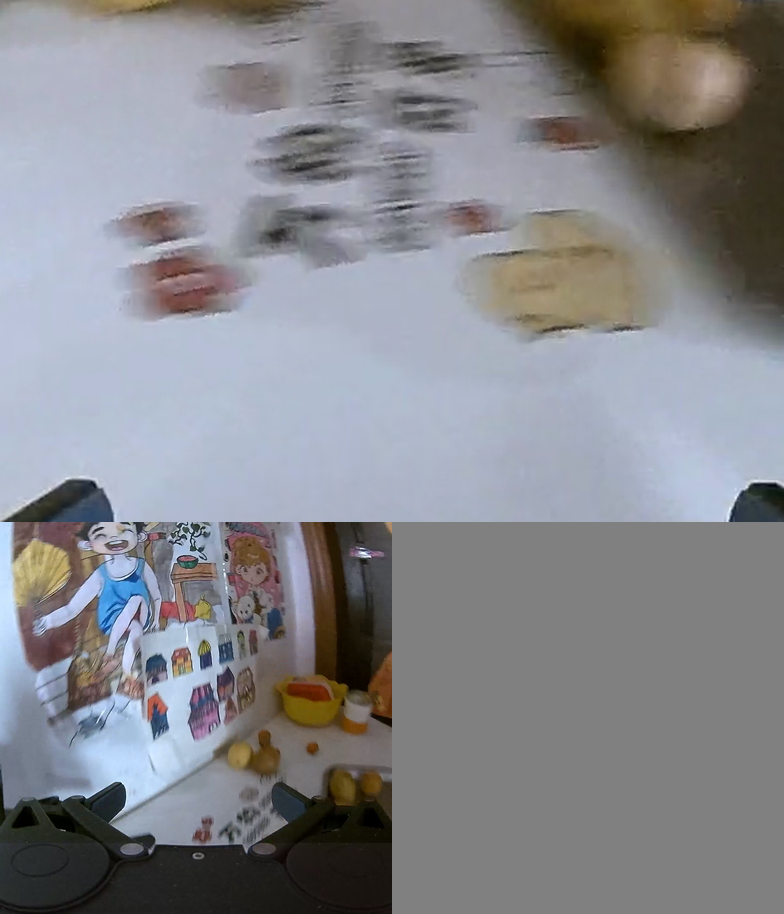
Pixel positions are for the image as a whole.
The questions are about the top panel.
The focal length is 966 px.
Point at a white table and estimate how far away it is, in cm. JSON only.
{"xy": [388, 435], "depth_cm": 25.6}
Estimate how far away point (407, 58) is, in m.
0.427
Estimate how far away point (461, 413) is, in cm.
26.7
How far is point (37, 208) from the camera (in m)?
0.300
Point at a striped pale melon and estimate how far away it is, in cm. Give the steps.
Position in the image: (676, 84)
Endpoints: (677, 37), (677, 133)
Apparent size = 133 - 37 = 96 px
Physical size ~ 4.1 cm
Distance = focal length * physical size / apparent size = 966 * 4.1 / 96 = 41.3 cm
